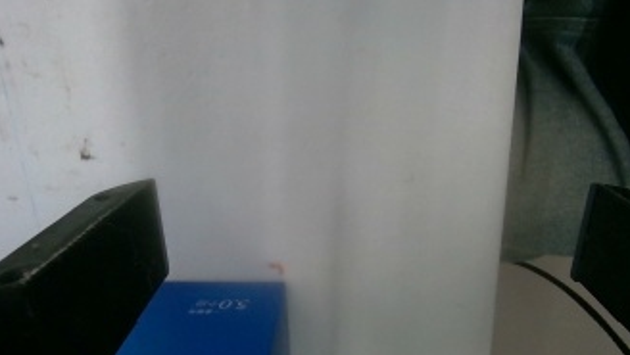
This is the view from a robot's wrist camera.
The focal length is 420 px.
camera depth of the box at pixel column 196, row 344: 21.4 centimeters.
further back: the spot at column 150, row 344 or the spot at column 513, row 258: The spot at column 513, row 258.
the spot at column 327, row 106 depth value: 24.5 centimeters.
farther from camera (the spot at column 208, row 204 vs the spot at column 575, row 25): The spot at column 575, row 25.
